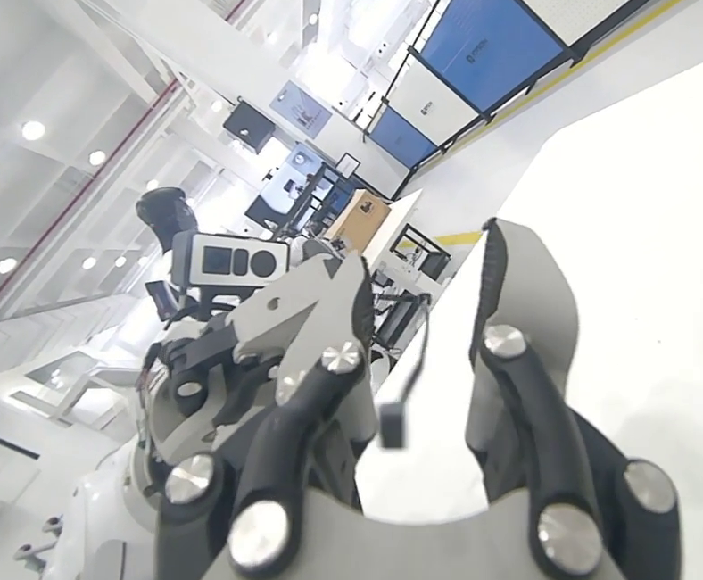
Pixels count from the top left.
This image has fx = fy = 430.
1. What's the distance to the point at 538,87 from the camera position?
~2.95m
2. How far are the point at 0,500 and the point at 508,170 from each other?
~6.17m
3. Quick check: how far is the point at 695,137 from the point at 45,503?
~6.61m
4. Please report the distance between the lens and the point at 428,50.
~3.44m
